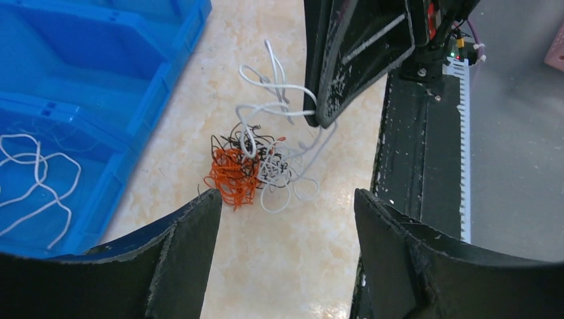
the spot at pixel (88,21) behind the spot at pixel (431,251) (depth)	30.5 cm
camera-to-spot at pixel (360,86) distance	17.2 cm
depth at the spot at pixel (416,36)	17.4 cm
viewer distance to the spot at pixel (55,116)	30.8 cm
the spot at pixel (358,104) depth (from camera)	46.2 cm
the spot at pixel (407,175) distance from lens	40.8 cm
